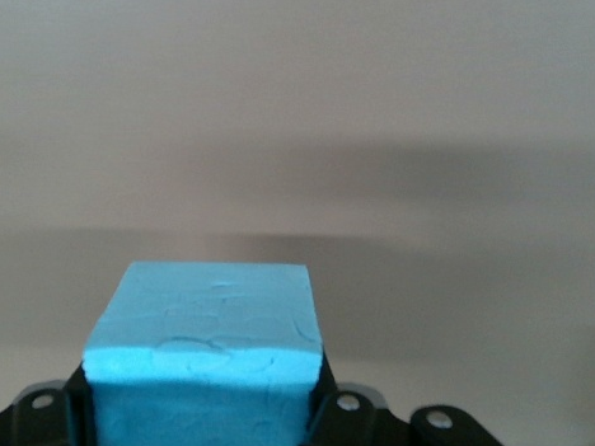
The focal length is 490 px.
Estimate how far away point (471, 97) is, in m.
0.245
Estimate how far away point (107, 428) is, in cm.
12.0
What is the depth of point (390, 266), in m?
0.269
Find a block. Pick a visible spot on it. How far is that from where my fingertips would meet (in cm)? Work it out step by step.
Where the fingertips would meet: pixel (213, 356), depth: about 16.4 cm
Block: pixel (201, 362), depth: about 11.4 cm
Ahead = object depth - fingertip depth = 11.4 - 16.4 = -5.0 cm
Right of the fingertips: about 0.0 cm
Down from the fingertips: about -1.7 cm
Distance = sqrt(ahead^2 + right^2 + down^2) = sqrt((-5.0)^2 + 0.0^2 + (-1.7)^2) = 5.3 cm
